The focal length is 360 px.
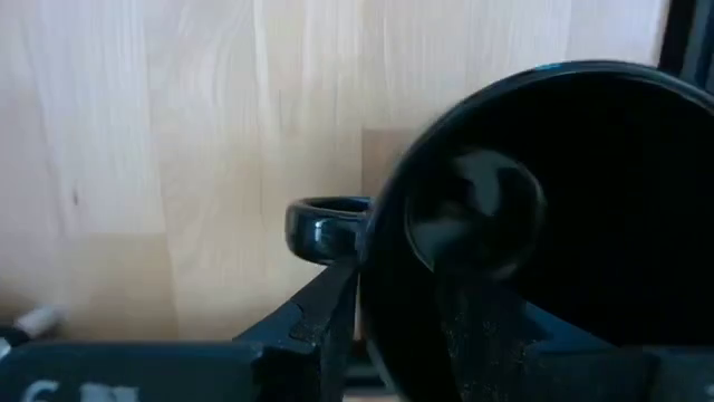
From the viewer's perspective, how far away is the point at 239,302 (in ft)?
0.599

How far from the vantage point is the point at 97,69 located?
15.4cm

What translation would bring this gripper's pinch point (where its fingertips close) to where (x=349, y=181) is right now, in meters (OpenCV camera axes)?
(-0.015, -0.030, 0.063)

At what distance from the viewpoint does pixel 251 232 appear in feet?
0.574

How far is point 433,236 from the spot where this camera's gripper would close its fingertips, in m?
0.057

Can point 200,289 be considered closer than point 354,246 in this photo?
No

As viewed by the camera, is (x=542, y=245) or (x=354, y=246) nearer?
(x=354, y=246)

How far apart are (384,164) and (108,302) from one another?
0.152 m

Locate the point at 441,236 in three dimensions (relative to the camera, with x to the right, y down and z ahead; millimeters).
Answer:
(36, 14, 162)

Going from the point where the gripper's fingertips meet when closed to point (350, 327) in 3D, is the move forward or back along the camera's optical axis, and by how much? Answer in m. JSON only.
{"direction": "back", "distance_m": 0.019}

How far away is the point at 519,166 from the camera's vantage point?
15.4 centimetres

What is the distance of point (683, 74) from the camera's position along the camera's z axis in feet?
0.560

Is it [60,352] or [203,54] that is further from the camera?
[203,54]

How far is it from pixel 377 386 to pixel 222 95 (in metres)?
0.157

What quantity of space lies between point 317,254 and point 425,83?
0.101m

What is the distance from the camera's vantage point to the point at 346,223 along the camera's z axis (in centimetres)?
10.4

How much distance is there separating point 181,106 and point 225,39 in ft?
0.116

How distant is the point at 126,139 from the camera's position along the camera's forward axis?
16.1 centimetres

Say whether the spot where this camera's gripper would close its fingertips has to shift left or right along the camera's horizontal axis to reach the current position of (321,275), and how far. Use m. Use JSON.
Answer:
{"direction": "left", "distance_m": 0.020}

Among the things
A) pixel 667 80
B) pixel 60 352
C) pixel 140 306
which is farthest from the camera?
pixel 140 306

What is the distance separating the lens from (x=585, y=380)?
4.4cm

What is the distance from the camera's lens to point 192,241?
0.571 feet

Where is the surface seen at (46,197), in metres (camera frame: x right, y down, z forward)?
(-0.144, -0.004, 0.164)

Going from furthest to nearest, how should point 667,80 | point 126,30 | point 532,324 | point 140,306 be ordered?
point 140,306 > point 126,30 > point 667,80 > point 532,324

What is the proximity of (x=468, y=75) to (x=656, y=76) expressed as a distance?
0.087 meters

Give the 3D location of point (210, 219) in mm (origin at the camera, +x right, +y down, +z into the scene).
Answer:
(-72, 7, 172)

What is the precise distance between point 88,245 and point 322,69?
0.454 ft
